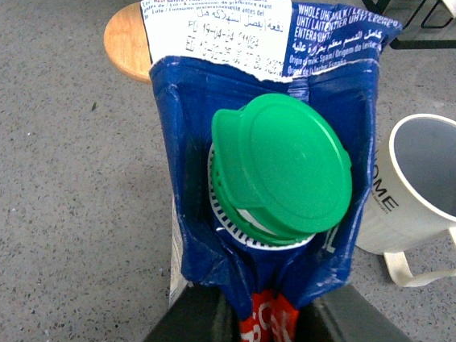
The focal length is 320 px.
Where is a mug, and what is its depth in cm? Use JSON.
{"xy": [431, 156], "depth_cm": 25.2}
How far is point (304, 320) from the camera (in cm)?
7.4
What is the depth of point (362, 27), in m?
0.08
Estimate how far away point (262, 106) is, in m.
0.07
